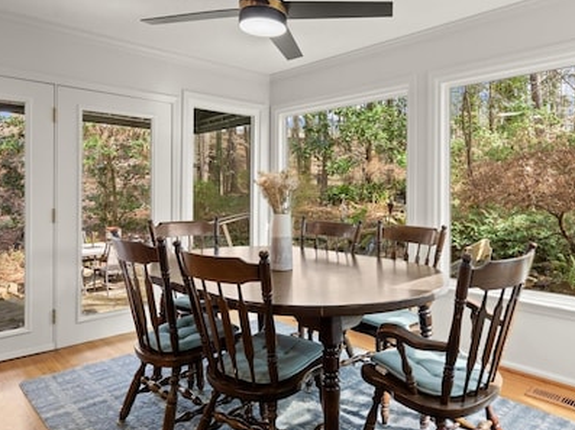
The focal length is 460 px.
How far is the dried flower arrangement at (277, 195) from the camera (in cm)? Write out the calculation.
Edge pixels: (277, 171), (277, 214)
True size ≈ 22.9 cm
Size in pixels = 214 − 171 = 43 px
Depth = focal length × true size ÷ size in pixels = 460 × 22.9 ÷ 43 = 245.0 cm
